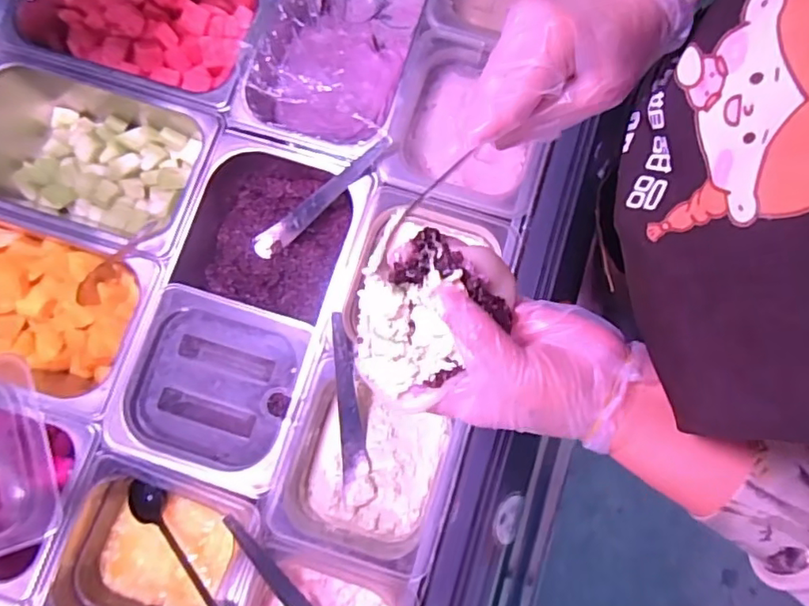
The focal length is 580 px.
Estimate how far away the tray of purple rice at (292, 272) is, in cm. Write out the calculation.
Opposite edges: (196, 212), (339, 256)
True size: about 16.1 cm
Size in the image = sqrt((339 - 196)^2 + (256 - 212)^2) = 150 px
Depth = focal length * true size / size in the image = 580 * 16.1 / 150 = 62.3 cm
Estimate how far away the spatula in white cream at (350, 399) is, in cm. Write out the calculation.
Opposite edges: (339, 312), (352, 481)
True size: about 16.3 cm
Size in the image = sqrt((352 - 339)^2 + (481 - 312)^2) = 169 px
Depth = focal length * true size / size in the image = 580 * 16.3 / 169 = 55.9 cm
